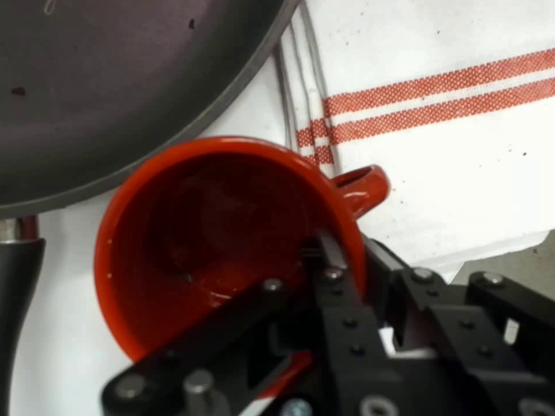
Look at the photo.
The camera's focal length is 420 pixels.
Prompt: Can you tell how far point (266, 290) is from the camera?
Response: 12 centimeters

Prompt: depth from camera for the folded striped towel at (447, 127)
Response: 23 centimeters

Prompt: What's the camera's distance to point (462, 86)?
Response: 23 centimeters

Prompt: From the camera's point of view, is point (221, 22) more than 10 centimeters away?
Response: yes

